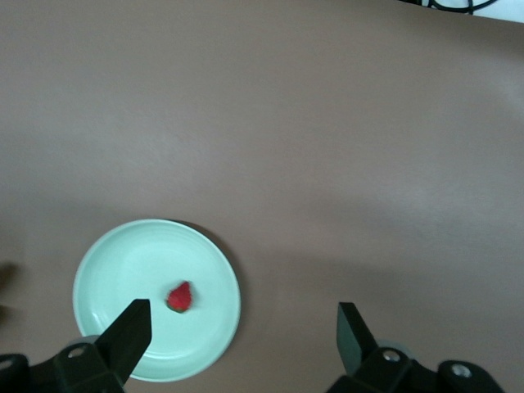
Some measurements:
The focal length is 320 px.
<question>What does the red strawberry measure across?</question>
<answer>31 mm.</answer>
